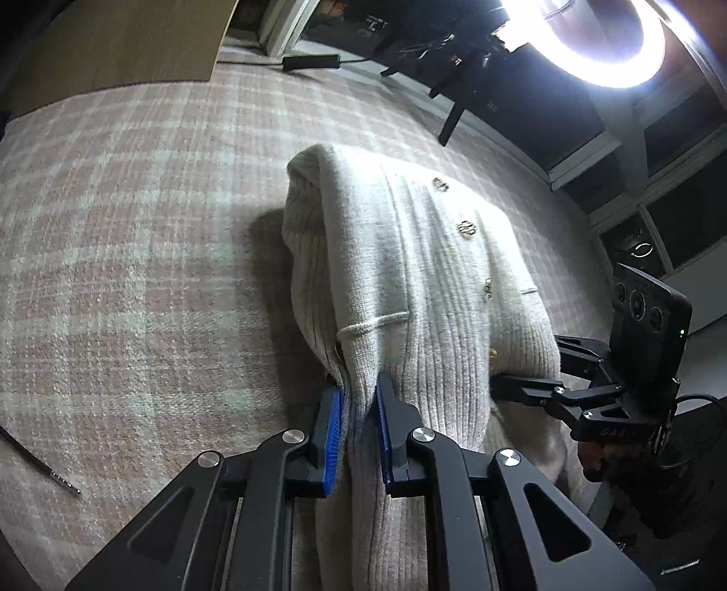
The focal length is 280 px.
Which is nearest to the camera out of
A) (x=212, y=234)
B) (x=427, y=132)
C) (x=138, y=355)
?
(x=138, y=355)

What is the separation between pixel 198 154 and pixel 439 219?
6.55 inches

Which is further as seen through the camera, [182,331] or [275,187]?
[275,187]

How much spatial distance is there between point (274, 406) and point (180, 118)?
0.734ft

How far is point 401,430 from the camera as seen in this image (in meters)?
0.08

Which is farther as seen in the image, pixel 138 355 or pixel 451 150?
pixel 451 150

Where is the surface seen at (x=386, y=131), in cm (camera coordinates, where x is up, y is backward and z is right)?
(18.7, -26.0, 2.8)

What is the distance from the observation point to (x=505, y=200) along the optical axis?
0.34 m

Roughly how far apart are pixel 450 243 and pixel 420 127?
0.845ft

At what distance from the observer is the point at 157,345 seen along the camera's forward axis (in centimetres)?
10.8

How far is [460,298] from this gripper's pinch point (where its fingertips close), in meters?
0.06

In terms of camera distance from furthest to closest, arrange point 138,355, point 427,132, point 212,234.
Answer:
point 427,132 → point 212,234 → point 138,355

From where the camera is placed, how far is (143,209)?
0.12 metres

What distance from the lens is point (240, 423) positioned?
0.12 metres

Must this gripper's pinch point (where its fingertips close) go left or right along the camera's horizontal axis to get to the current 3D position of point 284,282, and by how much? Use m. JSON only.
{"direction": "left", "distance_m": 0.042}

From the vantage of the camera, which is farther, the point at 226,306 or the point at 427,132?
the point at 427,132

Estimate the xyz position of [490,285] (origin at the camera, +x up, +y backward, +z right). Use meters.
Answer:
(0.011, -0.150, 0.075)

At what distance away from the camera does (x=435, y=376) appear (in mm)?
122

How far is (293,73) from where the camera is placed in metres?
0.23

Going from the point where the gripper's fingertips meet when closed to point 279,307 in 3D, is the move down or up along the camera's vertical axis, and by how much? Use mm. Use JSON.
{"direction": "up", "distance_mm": 34}

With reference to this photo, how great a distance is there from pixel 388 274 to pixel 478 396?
0.264ft

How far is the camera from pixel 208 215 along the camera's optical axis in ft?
0.47

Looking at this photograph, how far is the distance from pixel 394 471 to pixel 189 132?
23.9 centimetres

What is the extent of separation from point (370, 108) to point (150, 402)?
13.31 inches

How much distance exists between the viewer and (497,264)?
14.8 cm

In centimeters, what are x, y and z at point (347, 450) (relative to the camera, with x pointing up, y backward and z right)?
(-6.1, -10.6, -0.6)

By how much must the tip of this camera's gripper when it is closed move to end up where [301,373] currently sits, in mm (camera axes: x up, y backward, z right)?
(0, -8, -30)
